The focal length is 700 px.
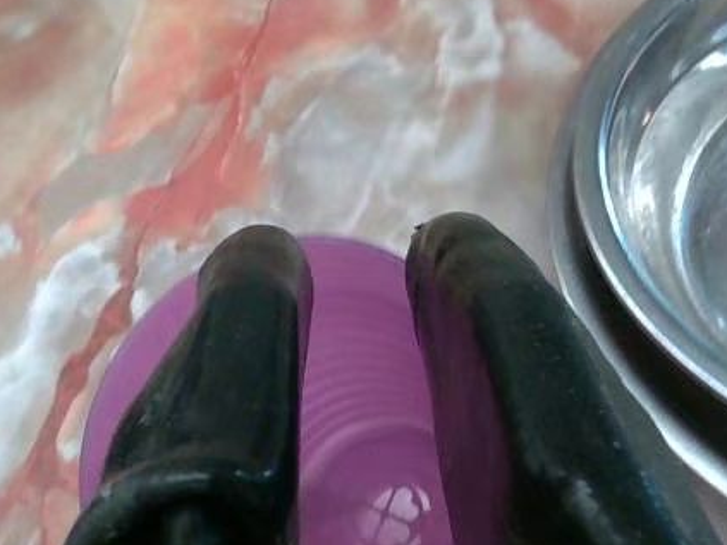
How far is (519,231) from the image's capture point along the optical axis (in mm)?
207

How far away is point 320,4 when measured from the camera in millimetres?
301

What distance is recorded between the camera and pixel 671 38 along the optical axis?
7.04 inches

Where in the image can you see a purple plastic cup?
(361,473)

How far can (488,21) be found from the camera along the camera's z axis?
0.259 meters

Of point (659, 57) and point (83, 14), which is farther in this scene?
point (83, 14)

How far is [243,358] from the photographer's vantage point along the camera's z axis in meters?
0.066

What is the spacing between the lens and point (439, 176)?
0.229 metres

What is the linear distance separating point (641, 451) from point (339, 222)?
17.7 centimetres

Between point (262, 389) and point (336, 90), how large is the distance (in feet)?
0.726

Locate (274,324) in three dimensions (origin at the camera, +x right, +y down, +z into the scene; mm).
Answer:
(-9, 5, 70)

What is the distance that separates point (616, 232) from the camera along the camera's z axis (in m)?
0.152

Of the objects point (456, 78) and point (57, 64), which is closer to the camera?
point (456, 78)

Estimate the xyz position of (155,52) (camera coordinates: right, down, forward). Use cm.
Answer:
(-9.9, -10.4, 32.9)

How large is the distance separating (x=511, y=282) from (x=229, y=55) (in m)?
0.260

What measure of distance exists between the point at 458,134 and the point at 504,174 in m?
0.025

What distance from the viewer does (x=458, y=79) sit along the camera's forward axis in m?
0.249
